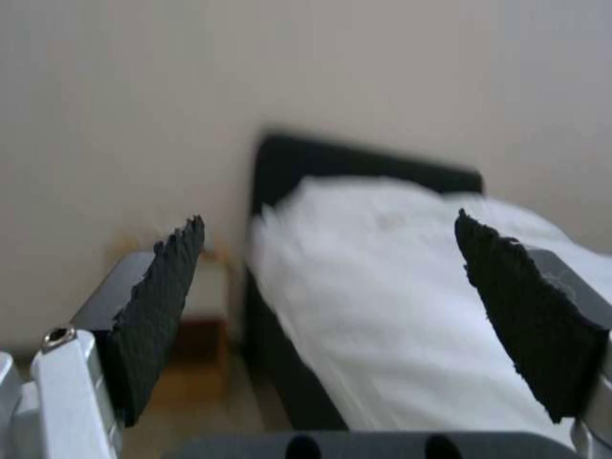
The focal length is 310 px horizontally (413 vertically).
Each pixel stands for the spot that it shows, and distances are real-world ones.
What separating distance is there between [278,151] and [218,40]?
443mm

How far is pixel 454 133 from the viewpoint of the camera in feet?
6.29

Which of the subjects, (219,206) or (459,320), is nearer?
(459,320)

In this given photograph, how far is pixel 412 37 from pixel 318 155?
738mm

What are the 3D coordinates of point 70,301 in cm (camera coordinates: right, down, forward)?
(-98.3, 22.2, 128.5)

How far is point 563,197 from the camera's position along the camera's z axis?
2.39 metres

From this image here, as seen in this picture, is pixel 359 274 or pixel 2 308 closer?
pixel 359 274

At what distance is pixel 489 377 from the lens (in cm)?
35.1

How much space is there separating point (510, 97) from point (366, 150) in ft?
3.60

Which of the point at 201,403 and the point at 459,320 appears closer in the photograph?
the point at 459,320

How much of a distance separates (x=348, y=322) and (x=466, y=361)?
0.844 feet

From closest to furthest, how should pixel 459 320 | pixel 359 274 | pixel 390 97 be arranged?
pixel 459 320 → pixel 359 274 → pixel 390 97

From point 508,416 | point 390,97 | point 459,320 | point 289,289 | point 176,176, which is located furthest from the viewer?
point 390,97

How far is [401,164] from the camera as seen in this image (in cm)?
174.3

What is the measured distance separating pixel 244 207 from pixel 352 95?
27.97 inches

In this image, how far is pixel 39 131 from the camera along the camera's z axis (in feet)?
3.85

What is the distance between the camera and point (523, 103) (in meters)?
2.06

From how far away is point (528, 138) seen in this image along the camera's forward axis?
2.14 meters

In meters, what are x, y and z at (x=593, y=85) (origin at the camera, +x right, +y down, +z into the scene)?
(2.097, -0.800, 2.264)

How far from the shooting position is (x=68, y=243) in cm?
125.5

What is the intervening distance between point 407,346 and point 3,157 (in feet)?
4.86

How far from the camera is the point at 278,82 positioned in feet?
4.85

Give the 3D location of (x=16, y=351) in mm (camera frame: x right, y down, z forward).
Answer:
(-1160, 362, 1238)
